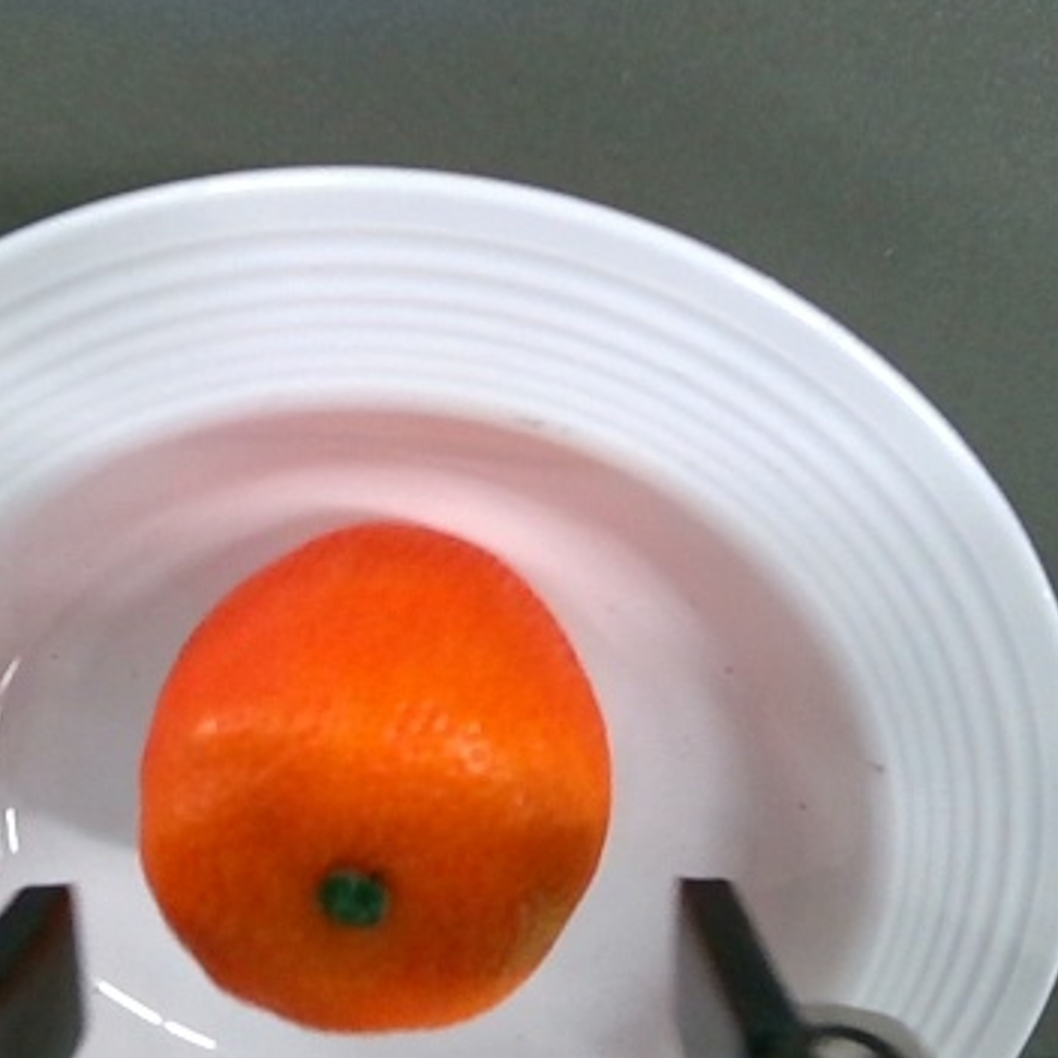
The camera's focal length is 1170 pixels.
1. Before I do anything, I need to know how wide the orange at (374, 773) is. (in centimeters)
6.1 cm
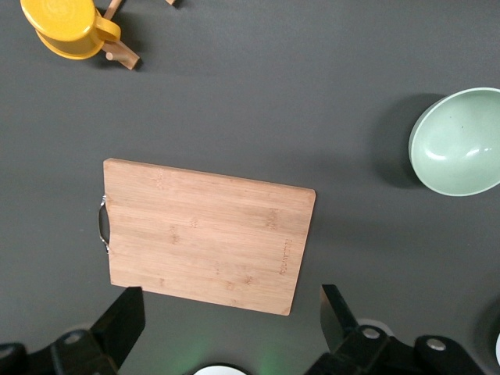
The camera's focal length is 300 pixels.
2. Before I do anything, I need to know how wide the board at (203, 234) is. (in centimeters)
32.5 cm
